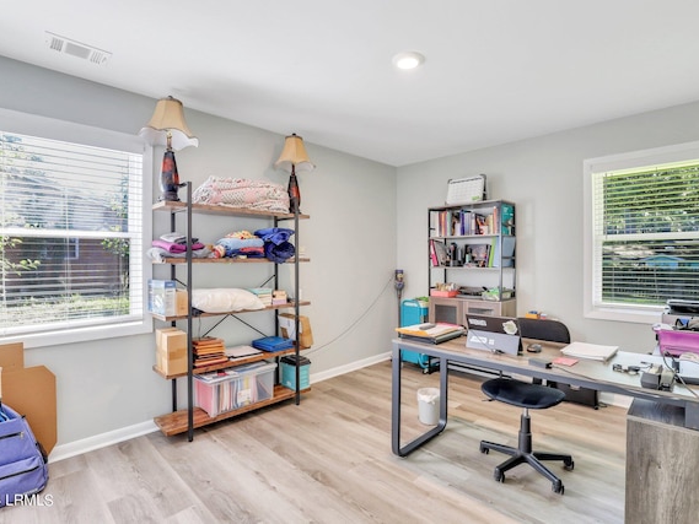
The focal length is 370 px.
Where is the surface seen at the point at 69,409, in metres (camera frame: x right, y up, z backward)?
(-1.90, -1.00, -2.50)

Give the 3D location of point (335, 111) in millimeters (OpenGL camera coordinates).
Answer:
(-115, 1291, -3144)

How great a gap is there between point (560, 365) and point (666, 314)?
1258 mm

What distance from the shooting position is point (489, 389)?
229 cm

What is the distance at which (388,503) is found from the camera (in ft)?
6.53

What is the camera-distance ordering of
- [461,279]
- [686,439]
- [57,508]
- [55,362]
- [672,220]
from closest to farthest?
[686,439] < [57,508] < [55,362] < [672,220] < [461,279]

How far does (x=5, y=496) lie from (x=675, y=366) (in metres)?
3.51

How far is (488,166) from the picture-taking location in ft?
13.7

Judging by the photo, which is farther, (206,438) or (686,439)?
(206,438)

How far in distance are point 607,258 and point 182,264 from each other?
12.4ft

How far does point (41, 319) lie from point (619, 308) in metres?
4.61

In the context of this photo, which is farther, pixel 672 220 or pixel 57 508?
pixel 672 220

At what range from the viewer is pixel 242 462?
2.40 m

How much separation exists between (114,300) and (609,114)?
4364 mm

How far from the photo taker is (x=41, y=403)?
2358 millimetres

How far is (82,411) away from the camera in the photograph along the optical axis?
2558mm

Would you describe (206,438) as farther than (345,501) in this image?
Yes

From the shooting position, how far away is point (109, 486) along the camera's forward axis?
2.15 metres

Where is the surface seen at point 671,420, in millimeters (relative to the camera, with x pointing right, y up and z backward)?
(1317, -648, -1509)

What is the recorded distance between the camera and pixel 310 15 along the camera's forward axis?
193 centimetres

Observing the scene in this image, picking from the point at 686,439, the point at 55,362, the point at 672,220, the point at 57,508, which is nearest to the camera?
the point at 686,439

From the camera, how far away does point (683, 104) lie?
301 centimetres

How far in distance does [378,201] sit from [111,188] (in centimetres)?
297
